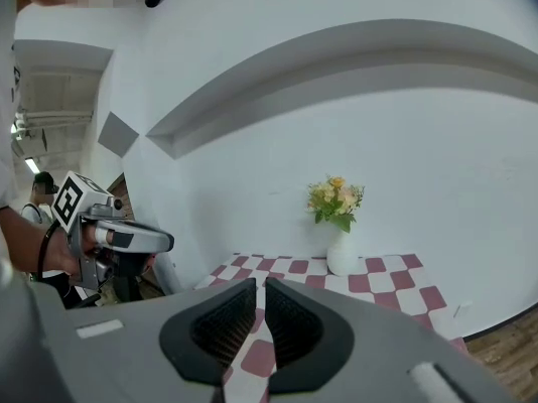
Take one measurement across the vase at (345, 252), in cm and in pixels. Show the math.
Actual size ≈ 9.0 cm
Edge pixels: (327, 252), (356, 252)
Size in the image = 356 - 327 = 29 px
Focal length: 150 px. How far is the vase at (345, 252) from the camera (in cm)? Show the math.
Distance from the camera = focal length * actual size / size in the image = 150 * 9.0 / 29 = 46.6 cm
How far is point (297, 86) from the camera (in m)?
0.457
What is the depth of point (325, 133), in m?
0.467
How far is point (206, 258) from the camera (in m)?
0.917
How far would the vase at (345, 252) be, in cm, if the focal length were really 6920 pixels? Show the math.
Distance from the camera = focal length * actual size / size in the image = 6920 * 9.0 / 29 = 2147.6 cm
